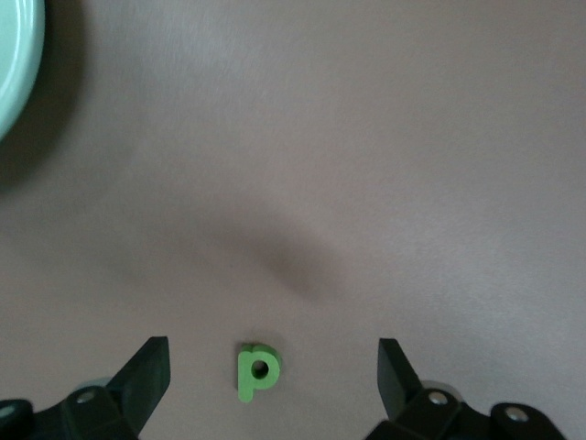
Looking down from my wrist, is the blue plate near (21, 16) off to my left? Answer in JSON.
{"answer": true}

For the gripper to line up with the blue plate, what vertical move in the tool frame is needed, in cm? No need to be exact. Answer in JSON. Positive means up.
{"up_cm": 16}

